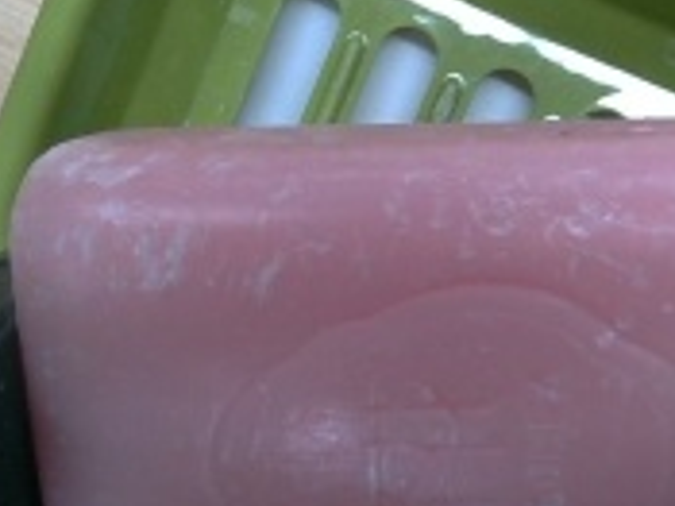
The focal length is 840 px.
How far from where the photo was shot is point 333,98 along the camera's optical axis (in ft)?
0.460

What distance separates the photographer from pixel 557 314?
0.066 m

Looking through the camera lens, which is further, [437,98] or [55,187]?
[437,98]

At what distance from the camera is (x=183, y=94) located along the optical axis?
5.49 inches

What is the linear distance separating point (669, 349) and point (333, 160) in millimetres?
31

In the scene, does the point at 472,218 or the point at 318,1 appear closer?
the point at 472,218

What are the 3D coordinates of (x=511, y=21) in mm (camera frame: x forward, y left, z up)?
(133, -28, 37)

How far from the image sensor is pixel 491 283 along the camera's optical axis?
0.215 ft

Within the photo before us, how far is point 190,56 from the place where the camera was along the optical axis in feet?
0.451

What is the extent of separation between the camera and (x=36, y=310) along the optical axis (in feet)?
0.231

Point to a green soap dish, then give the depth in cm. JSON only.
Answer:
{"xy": [152, 25], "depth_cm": 12.9}

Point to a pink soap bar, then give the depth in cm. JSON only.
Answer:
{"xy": [460, 388], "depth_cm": 6.8}

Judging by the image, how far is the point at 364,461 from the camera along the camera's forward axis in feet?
0.230

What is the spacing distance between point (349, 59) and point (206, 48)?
0.077ft

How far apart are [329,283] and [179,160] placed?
0.052ft

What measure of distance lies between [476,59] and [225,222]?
0.083 metres

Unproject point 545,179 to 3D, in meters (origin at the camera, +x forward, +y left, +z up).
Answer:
(0.065, -0.016, 0.006)

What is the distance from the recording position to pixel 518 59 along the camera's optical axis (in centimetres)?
13.5
